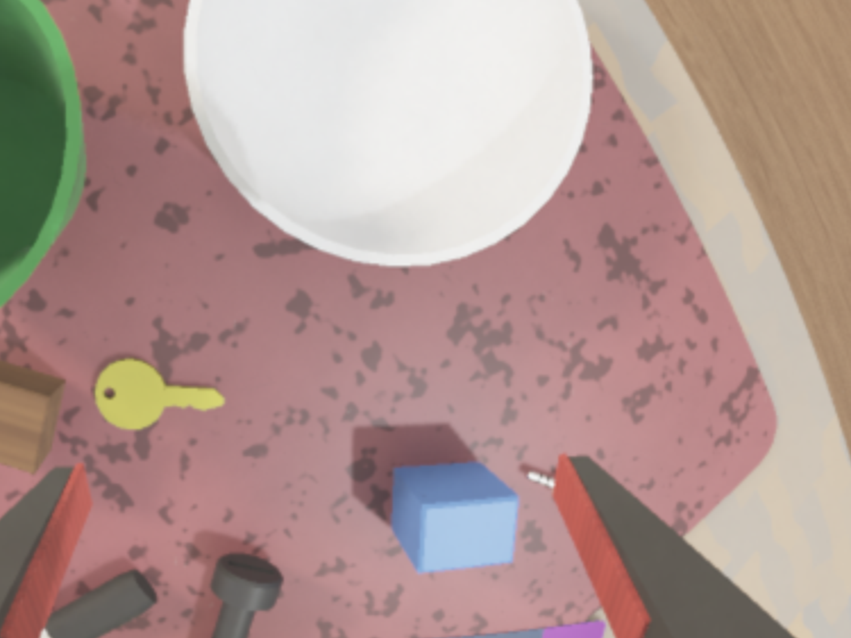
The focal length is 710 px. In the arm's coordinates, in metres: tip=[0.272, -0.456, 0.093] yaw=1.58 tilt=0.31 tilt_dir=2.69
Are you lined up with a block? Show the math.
Block: pixel (452, 516)
Spot straight below the gripper: (266, 352)
Gap right in the image ≈ 0.051 m
Gap up in the image ≈ -0.046 m
Image right, in the arm's axes = (cos(yaw), sin(yaw)) = (cos(1.58), sin(1.58)) = (-0.009, 1.000)
Image up, in the arm's axes = (-sin(yaw), cos(yaw)) = (-1.000, -0.009)
Move = gap right · image right + gap up · image up = 0.051 · (-0.009, 1.000) + (-0.046) · (-1.000, -0.009) = (0.046, 0.051) m
Goal = tip + move = (0.272, -0.456) + (0.046, 0.051) = (0.318, -0.405) m
Length of the move = √(0.046² + 0.051²) = 0.069 m
Lined up (within 0.02 m)? 0.069 ≥ 0.02, so no
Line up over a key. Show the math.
Key: pixel (144, 393)
Spot straight below the gripper: (266, 352)
Gap right in the image ≈ -0.039 m
Gap up in the image ≈ -0.011 m
Image right, in the arm's axes = (cos(yaw), sin(yaw)) = (cos(1.58), sin(1.58)) = (-0.009, 1.000)
Image up, in the arm's axes = (-sin(yaw), cos(yaw)) = (-1.000, -0.009)
Move = gap right · image right + gap up · image up = -0.039 · (-0.009, 1.000) + (-0.011) · (-1.000, -0.009) = (0.011, -0.039) m
Goal = tip + move = (0.272, -0.456) + (0.011, -0.039) = (0.283, -0.495) m
Length of the move = √(0.011² + (-0.039)²) = 0.041 m
Lined up before moving (within 0.02 m)? 0.041 ≥ 0.02, so no
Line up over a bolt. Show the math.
Bolt: pixel (241, 598)
Spot straight below the gripper: (266, 352)
Gap right in the image ≈ -0.013 m
Gap up in the image ≈ -0.075 m
Image right, in the arm's axes = (cos(yaw), sin(yaw)) = (cos(1.58), sin(1.58)) = (-0.009, 1.000)
Image up, in the arm's axes = (-sin(yaw), cos(yaw)) = (-1.000, -0.009)
Move = gap right · image right + gap up · image up = -0.013 · (-0.009, 1.000) + (-0.075) · (-1.000, -0.009) = (0.075, -0.012) m
Goal = tip + move = (0.272, -0.456) + (0.075, -0.012) = (0.347, -0.468) m
Length of the move = √(0.075² + (-0.012)²) = 0.076 m
Lined up before moving (within 0.02 m)? 0.076 ≥ 0.02, so no
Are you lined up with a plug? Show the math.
Plug: pixel (94, 616)
Spot straight below the gripper: (266, 352)
Gap right in the image ≈ -0.063 m
Gap up in the image ≈ -0.086 m
Image right, in the arm's axes = (cos(yaw), sin(yaw)) = (cos(1.58), sin(1.58)) = (-0.009, 1.000)
Image up, in the arm's axes = (-sin(yaw), cos(yaw)) = (-1.000, -0.009)
Move = gap right · image right + gap up · image up = -0.063 · (-0.009, 1.000) + (-0.086) · (-1.000, -0.009) = (0.087, -0.062) m
Goal = tip + move = (0.272, -0.456) + (0.087, -0.062) = (0.359, -0.518) m
Length of the move = √(0.087² + (-0.062)²) = 0.107 m
Lined up (within 0.02 m)? 0.107 ≥ 0.02, so no
